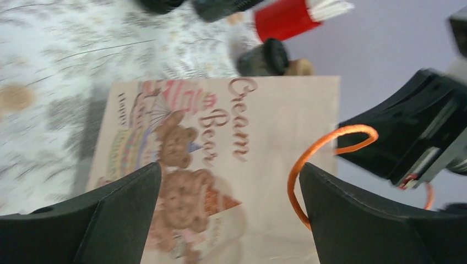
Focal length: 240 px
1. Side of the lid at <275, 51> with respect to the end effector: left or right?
Right
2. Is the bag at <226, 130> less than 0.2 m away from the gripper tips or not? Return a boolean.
True
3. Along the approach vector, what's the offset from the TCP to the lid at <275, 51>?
38 cm
